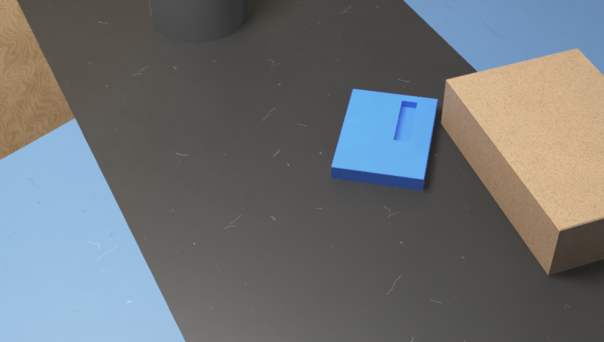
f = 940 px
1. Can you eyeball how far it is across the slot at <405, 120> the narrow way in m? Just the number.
0.012
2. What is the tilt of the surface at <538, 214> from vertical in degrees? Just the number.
0
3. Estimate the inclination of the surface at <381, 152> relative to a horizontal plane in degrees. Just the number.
0
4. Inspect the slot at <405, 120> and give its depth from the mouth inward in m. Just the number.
0.006
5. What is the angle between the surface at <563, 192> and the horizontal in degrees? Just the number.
0
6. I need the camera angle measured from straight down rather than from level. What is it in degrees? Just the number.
46
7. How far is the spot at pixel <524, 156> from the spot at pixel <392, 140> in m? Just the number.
0.104
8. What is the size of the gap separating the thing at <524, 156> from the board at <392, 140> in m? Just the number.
0.005
